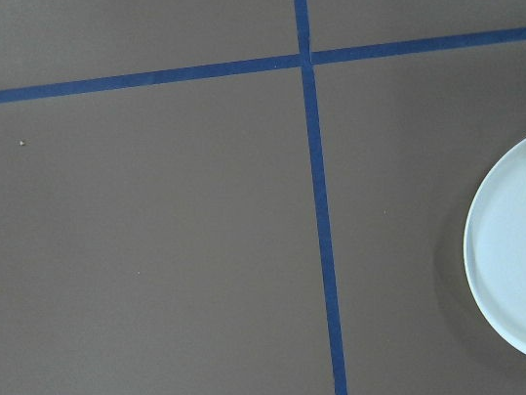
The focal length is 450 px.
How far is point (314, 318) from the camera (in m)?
0.370
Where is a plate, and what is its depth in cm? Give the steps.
Location: (505, 273)
Edge pixels: (516, 145), (516, 348)
Size in the image = 348 - 145 = 203 px
Physical size ≈ 15.7 cm
Distance from the camera = focal length · physical size / size in the image = 450 · 15.7 / 203 = 34.8 cm
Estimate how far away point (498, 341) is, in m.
0.367
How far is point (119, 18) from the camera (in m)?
0.362
